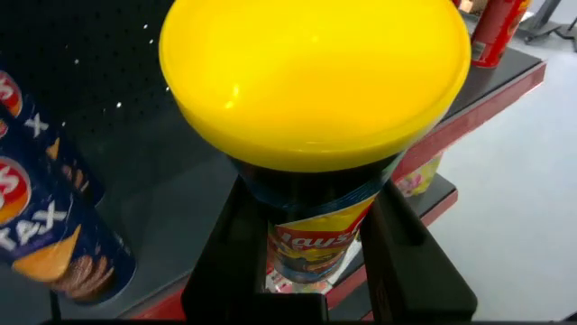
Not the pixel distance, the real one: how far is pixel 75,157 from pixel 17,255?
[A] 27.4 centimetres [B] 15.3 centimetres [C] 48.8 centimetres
B
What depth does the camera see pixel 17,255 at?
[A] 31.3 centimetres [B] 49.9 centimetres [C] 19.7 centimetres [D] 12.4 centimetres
C
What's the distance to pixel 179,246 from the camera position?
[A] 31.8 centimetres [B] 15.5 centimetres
A
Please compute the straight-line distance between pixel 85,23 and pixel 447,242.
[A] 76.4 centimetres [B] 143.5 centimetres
B
